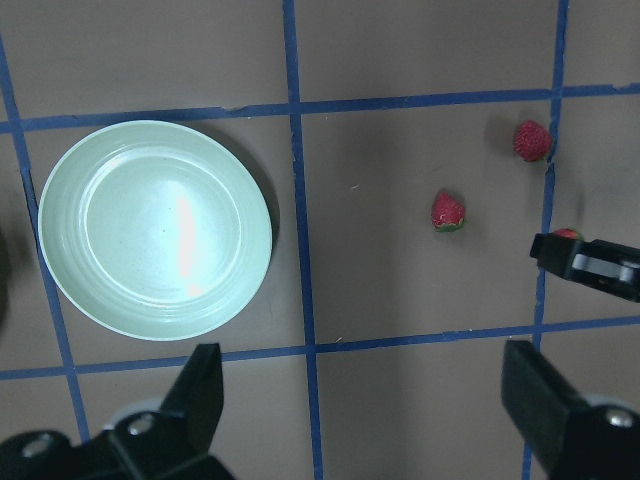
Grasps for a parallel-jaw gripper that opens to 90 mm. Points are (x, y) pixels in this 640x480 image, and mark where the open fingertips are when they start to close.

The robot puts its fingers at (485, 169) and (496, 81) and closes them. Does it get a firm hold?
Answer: No

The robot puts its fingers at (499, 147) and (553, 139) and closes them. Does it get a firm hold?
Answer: Yes

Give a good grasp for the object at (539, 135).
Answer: [[498, 139], [554, 141]]

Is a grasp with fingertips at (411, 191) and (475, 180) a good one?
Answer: No

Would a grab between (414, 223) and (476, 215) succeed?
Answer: Yes

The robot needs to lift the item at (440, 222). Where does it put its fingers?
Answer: [[426, 237], [460, 190]]

